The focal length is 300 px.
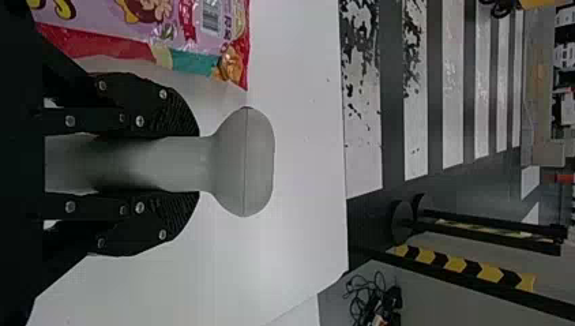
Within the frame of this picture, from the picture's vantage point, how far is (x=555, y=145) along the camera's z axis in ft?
16.27

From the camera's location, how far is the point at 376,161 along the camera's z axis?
1.94m

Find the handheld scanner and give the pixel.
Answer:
(247,164)

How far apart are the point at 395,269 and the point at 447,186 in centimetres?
112.2

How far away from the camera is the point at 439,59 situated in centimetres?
254.4

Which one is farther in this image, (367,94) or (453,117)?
(453,117)

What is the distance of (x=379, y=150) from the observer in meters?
1.95

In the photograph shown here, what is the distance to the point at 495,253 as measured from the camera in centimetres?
188.0

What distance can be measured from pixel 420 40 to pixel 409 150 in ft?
2.88

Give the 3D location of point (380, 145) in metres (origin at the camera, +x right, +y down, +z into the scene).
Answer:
(0.623, -0.118, 1.967)

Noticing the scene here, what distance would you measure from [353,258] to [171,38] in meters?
1.80

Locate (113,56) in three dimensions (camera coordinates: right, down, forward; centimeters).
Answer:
(-13.0, -8.0, 22.1)

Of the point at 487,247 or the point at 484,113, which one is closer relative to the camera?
the point at 487,247

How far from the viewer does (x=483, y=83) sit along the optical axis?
3.40 m

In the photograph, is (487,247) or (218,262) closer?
(218,262)

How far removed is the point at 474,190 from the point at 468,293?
1.90 m

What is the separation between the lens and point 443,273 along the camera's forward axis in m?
1.17

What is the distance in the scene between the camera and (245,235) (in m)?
0.36
